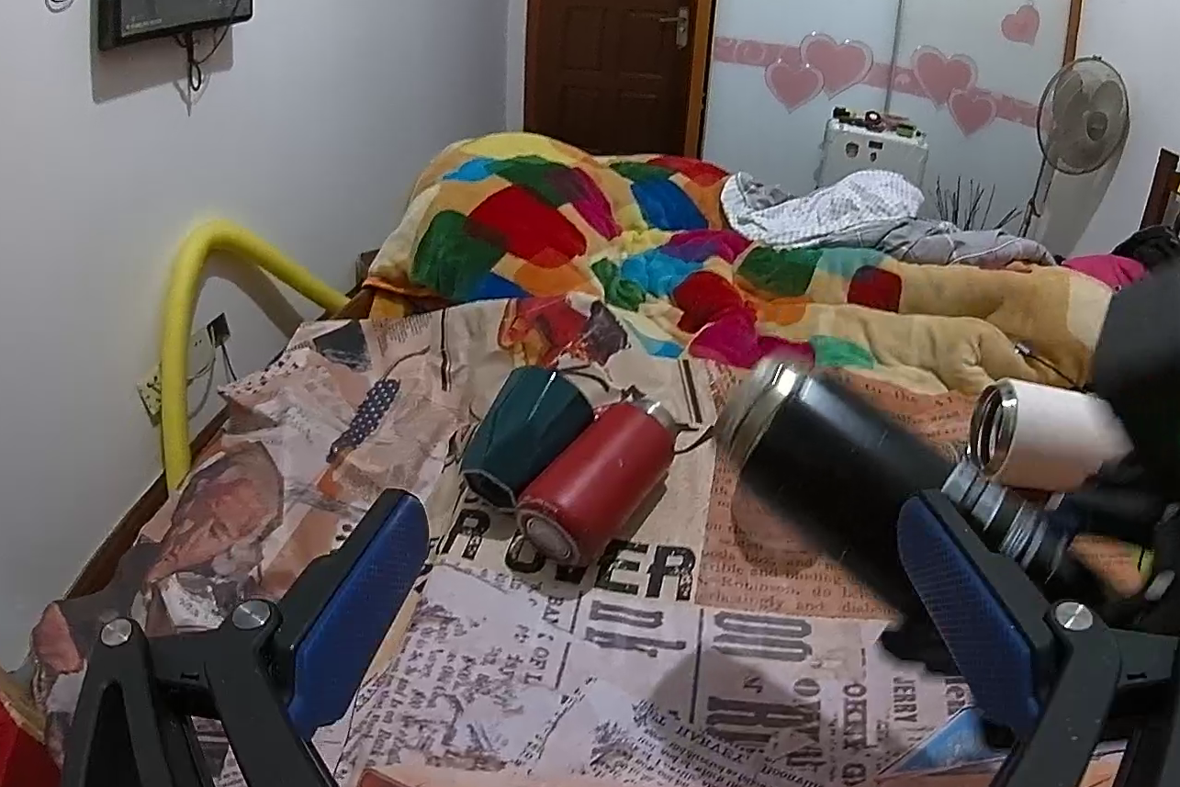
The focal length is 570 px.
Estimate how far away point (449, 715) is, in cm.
23.7
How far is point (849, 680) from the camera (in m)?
0.267
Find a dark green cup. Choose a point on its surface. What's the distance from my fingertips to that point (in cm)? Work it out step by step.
Where the fingertips would meet: at (662, 482), depth ≈ 13.1 cm
Dark green cup: at (536, 411), depth ≈ 36.5 cm
Ahead = object depth - fingertip depth = 36.5 - 13.1 = 23.4 cm
Right of the fingertips ≈ -8.3 cm
Down from the fingertips ≈ 1.6 cm
Straight-line distance = √(ahead² + right² + down²) = √(23.4² + (-8.3)² + 1.6²) = 24.9 cm
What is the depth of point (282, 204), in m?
1.234
